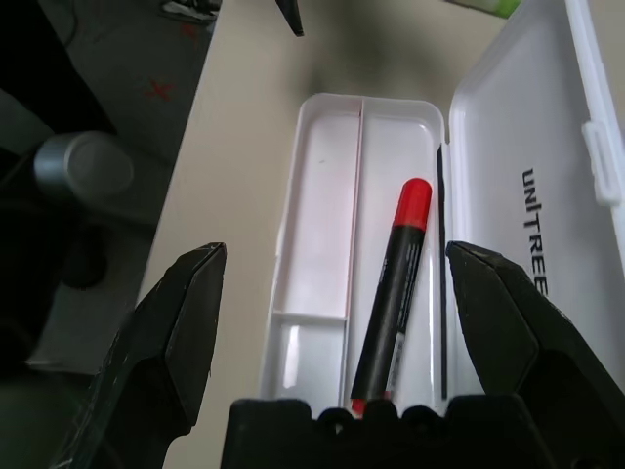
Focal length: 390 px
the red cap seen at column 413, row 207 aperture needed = 1.6 centimeters
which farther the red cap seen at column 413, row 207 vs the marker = the red cap
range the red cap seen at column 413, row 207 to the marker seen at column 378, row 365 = 8.2 centimeters
